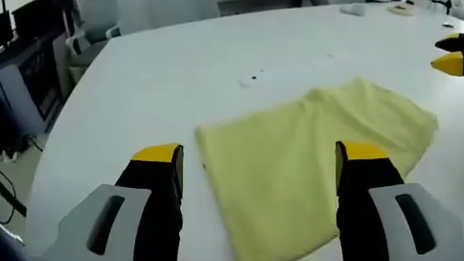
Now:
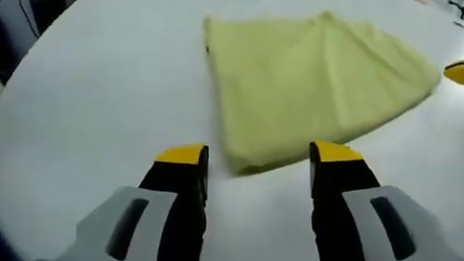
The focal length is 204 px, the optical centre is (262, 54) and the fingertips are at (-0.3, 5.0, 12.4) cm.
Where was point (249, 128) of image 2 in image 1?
[255, 247]
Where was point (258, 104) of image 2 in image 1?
[260, 223]
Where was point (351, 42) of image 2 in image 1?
[343, 123]
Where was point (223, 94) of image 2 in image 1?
[229, 219]
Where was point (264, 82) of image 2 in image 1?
[262, 198]
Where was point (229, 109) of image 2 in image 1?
[236, 234]
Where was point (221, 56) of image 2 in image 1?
[219, 175]
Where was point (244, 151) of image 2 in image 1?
out of view
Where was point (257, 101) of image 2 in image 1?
[259, 221]
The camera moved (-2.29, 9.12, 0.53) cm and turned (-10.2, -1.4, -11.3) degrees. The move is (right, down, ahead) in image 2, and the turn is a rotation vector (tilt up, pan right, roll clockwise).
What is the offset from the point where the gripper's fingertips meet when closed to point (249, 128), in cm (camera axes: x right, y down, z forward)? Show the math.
Match in image 1: (255, 247)
Lens distortion: too large to triangulate
Depth ≈ 14.9 cm
Right of the camera ≈ -1.0 cm
Down from the camera ≈ 5.6 cm
From the fingertips = (right, down, depth) − fingertips = (-1.0, 5.6, 14.9) − (-0.3, 5.0, 12.4) = (-0.7, 0.6, 2.5) cm
Would the fingertips close on that exact spot? no
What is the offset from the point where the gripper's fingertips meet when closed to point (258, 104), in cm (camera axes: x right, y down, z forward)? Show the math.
Match in image 1: (260, 223)
Lens distortion: too large to triangulate
Depth ≈ 17.2 cm
Right of the camera = (x − centre x) × depth ÷ focal length = (258 − 262) × 17.2 ÷ 204 = -0.3 cm
Down from the camera = (y − centre y) × depth ÷ focal length = (104 − 54) × 17.2 ÷ 204 = 4.2 cm
From the fingertips = (right, down, depth) − fingertips = (-0.3, 4.2, 17.2) − (-0.3, 5.0, 12.4) = (0.0, -0.8, 4.8) cm
Would the fingertips close on that exact spot? no
